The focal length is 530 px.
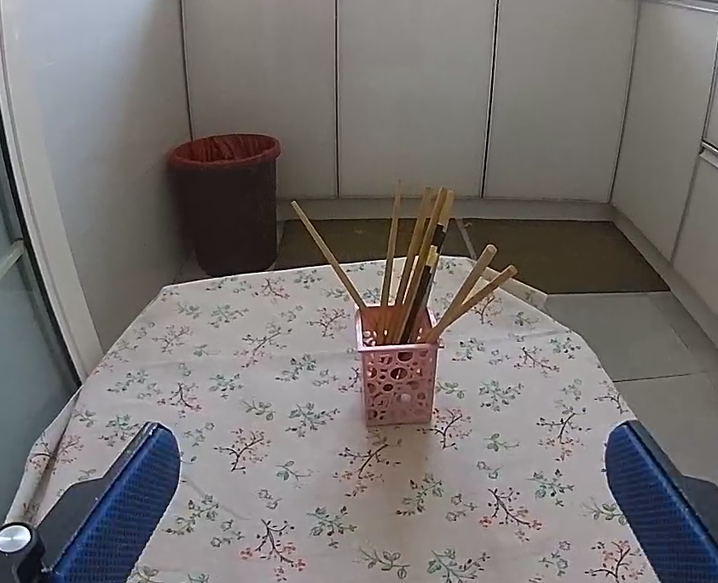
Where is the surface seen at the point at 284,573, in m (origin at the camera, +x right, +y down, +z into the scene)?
(-0.063, 0.226, 0.378)

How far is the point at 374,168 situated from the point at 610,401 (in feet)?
3.331

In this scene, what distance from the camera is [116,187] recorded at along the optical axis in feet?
3.026

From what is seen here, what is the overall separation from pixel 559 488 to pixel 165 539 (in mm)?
355

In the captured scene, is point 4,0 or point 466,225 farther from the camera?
point 466,225

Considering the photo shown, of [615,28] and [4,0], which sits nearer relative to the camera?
[4,0]

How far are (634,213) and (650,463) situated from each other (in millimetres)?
1421

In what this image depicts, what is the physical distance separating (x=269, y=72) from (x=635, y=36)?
3.239 ft

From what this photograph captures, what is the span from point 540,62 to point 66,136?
3.669 feet

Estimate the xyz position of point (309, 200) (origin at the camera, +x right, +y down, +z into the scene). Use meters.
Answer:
(-0.141, -0.254, 1.462)

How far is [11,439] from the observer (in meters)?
0.444

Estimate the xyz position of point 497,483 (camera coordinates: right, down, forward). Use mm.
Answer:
(125, 177, 448)

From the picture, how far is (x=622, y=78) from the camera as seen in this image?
123.3 cm

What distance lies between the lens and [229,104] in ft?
4.246

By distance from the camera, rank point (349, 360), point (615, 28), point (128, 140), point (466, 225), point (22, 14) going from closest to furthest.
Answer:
1. point (22, 14)
2. point (349, 360)
3. point (128, 140)
4. point (615, 28)
5. point (466, 225)

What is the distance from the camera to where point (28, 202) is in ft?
1.536

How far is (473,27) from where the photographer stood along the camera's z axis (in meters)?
1.182

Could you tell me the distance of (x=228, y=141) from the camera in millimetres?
1282

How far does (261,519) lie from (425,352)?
0.210 meters

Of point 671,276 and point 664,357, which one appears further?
point 671,276

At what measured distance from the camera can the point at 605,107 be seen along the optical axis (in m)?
1.283

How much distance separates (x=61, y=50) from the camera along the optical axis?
664 mm

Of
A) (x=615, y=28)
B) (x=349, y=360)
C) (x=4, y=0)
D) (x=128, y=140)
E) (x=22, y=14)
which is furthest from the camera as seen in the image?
(x=615, y=28)
